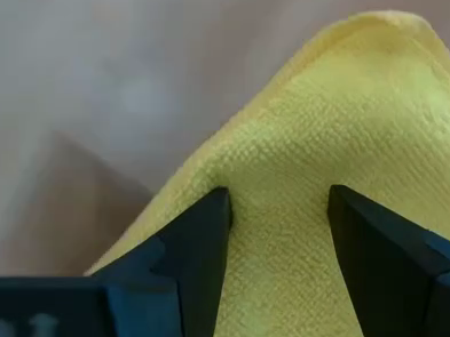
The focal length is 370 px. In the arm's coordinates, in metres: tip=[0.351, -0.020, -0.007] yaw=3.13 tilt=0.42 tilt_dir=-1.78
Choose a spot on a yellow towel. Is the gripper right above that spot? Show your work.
Yellow towel: at (371, 119)
Where the gripper would land: (275, 203)
Gap right in the image: about 0.025 m
Gap up in the image: about 0.024 m
Image right, in the arm's axes = (cos(yaw), sin(yaw)) = (cos(3.13), sin(3.13)) = (-1.000, 0.012)
Image up, in the arm's axes = (-sin(yaw), cos(yaw)) = (-0.012, -1.000)
Move = gap right * image right + gap up * image up = 0.025 * (-1.000, 0.012) + 0.024 * (-0.012, -1.000) = (-0.025, -0.024) m
New position = tip + move = (0.351, -0.020) + (-0.025, -0.024) = (0.326, -0.044) m
Length of the move = sqrt((-0.025)^2 + (-0.024)^2) = 0.035 m
Lined up (within 0.02 m)? 0.035 >= 0.02, so no
